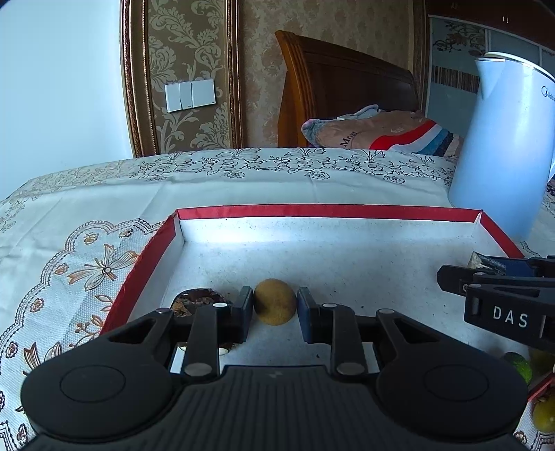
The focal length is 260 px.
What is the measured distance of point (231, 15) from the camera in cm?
65.8

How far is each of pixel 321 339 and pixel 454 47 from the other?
3789mm

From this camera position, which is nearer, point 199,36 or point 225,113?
point 199,36

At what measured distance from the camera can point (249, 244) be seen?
22.5cm

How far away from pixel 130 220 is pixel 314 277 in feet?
0.707

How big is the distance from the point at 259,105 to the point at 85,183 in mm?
790

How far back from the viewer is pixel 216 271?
200 millimetres

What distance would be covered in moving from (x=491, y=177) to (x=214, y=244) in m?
0.324

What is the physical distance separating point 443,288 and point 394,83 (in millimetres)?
2005

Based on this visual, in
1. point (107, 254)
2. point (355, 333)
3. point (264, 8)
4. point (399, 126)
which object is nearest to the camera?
point (355, 333)

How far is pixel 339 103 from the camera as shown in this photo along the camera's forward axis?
113.5 centimetres

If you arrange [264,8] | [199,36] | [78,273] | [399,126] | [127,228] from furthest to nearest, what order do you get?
[399,126] → [264,8] → [199,36] → [127,228] → [78,273]

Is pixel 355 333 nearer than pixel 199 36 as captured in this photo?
Yes

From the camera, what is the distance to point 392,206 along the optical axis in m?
0.221

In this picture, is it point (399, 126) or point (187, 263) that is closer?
point (187, 263)

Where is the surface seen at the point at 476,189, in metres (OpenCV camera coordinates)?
(0.253, -0.052, 0.251)

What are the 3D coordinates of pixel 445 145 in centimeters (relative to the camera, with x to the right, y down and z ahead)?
(111.7, -55.4, 136.7)

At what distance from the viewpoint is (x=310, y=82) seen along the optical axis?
37.99 inches

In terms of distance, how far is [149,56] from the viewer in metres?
0.561

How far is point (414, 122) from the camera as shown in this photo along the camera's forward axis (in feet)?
4.324

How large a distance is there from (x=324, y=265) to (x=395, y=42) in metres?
2.348

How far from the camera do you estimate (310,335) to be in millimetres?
102

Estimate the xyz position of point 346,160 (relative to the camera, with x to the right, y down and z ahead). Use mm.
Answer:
(121, -118, 418)
